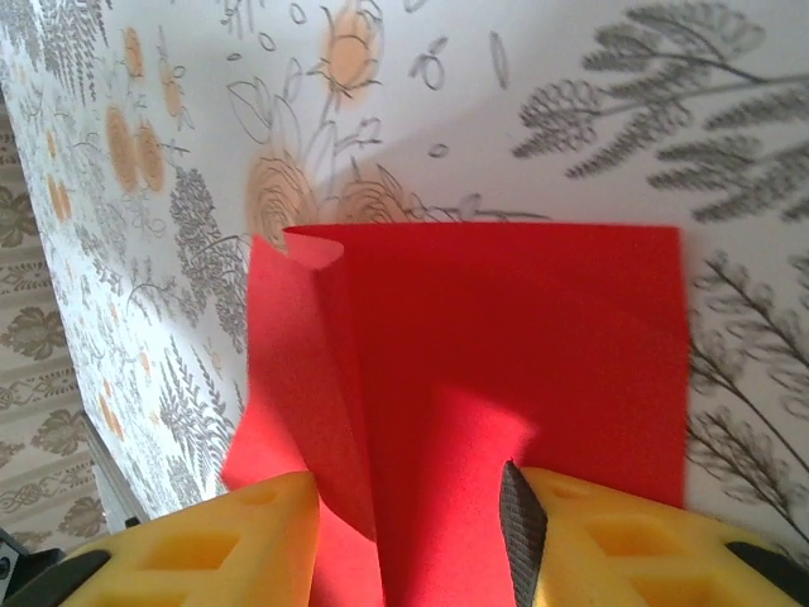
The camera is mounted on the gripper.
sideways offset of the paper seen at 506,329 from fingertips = 1.6 cm to the right.
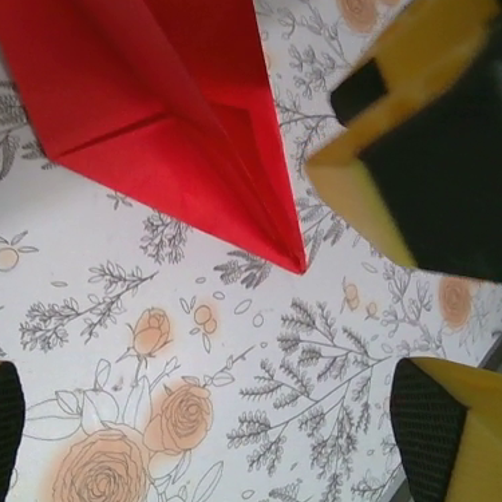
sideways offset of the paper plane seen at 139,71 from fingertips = 2.5 cm to the left.
